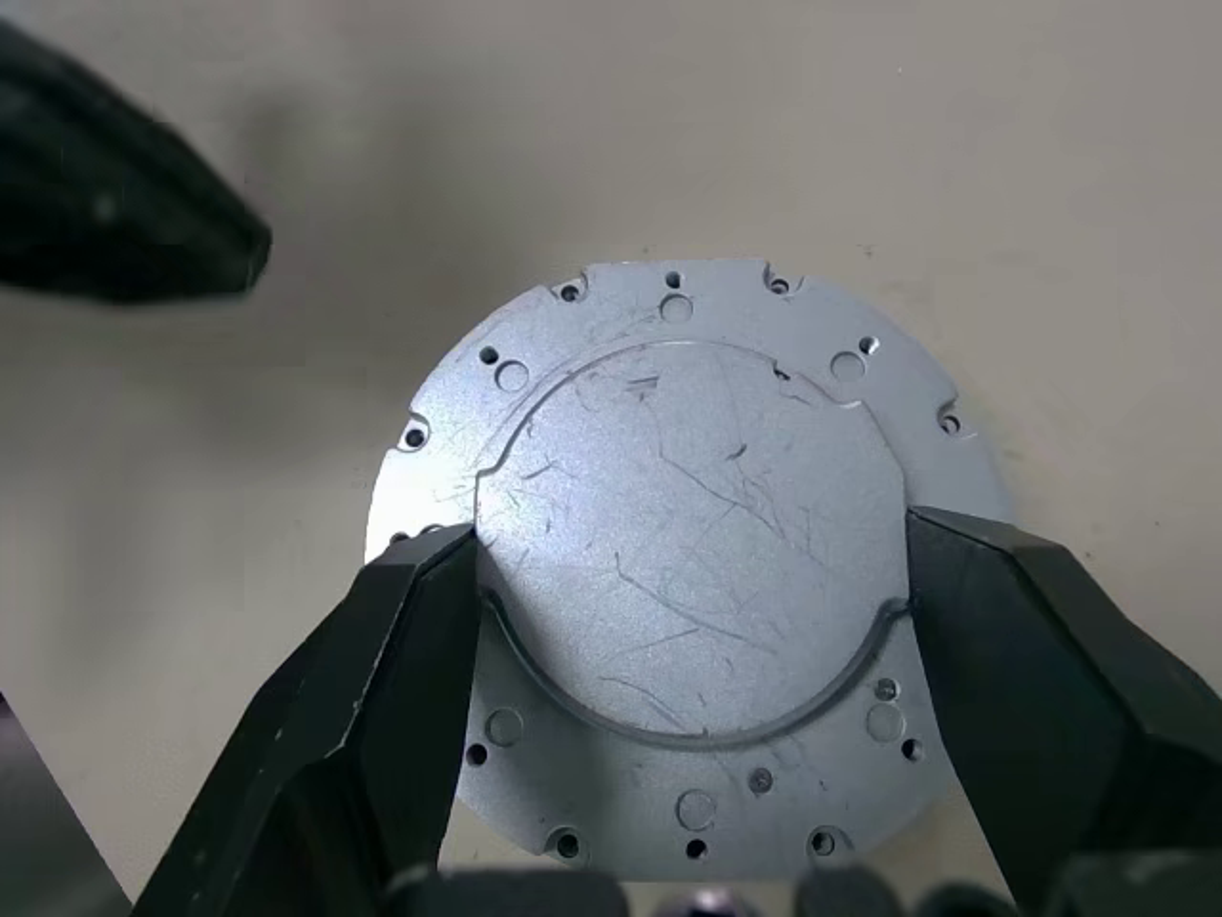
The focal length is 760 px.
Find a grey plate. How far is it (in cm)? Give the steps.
Location: (684, 449)
Edge pixels: (375, 498), (906, 618)
Apparent size = √((906 − 375)² + (618 − 498)²) = 544 px
True size ≈ 7.1 cm
Distance from the camera = focal length × true size / apparent size = 760 × 7.1 / 544 = 9.9 cm
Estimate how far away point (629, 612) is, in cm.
9.4
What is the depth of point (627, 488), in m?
0.098
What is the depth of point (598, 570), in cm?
9.5
